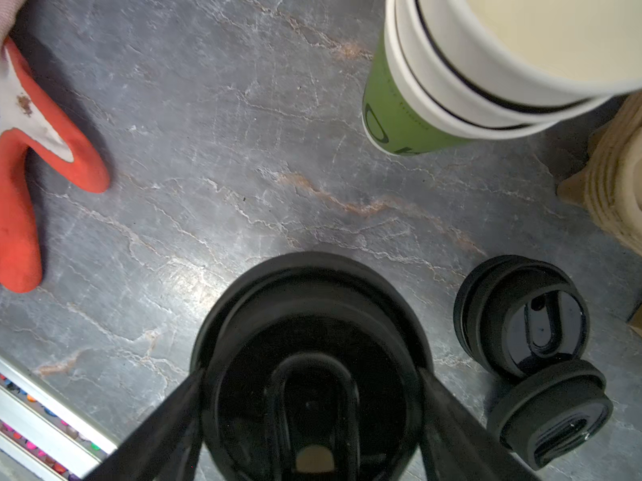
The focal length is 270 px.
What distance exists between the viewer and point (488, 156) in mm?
218

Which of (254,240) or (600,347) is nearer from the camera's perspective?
(254,240)

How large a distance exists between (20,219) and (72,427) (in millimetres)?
159

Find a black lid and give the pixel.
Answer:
(311, 366)

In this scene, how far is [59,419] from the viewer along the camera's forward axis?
0.692ft

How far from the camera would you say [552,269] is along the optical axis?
0.680 feet

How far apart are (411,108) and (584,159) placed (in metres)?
0.20

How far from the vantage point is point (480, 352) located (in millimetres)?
202

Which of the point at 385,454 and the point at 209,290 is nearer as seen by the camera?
the point at 385,454

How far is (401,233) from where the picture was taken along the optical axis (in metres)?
0.22

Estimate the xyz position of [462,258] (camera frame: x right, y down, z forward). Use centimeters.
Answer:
(11.3, 1.3, 22.4)

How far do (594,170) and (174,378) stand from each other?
1.066 feet

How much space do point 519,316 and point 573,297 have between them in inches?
1.61

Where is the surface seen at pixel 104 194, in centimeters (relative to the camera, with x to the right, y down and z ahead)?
(-16.6, -3.3, 19.7)

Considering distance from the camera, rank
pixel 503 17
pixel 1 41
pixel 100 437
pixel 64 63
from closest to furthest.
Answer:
pixel 503 17, pixel 1 41, pixel 64 63, pixel 100 437

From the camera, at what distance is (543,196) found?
0.736 ft

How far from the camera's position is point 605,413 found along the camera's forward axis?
20.1 centimetres

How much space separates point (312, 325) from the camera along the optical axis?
0.08m
